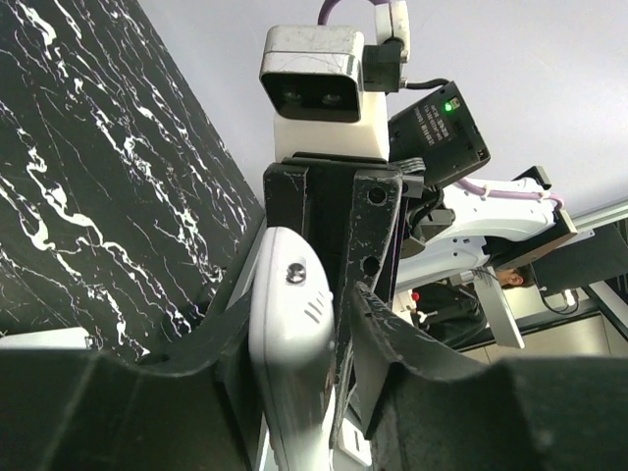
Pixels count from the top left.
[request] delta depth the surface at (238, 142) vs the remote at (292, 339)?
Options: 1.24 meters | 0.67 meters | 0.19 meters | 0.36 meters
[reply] 0.67 meters
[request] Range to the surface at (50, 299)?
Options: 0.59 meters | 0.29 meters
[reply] 0.29 meters
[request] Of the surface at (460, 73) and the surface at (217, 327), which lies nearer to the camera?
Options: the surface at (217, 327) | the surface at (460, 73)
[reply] the surface at (217, 327)
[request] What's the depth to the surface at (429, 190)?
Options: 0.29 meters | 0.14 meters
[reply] 0.29 meters
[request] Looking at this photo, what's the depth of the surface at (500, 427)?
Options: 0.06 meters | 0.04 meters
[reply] 0.04 meters
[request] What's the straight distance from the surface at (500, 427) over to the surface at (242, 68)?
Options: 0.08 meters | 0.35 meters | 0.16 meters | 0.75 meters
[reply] 0.75 meters
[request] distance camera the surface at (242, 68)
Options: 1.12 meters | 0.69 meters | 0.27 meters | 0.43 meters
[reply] 0.69 meters
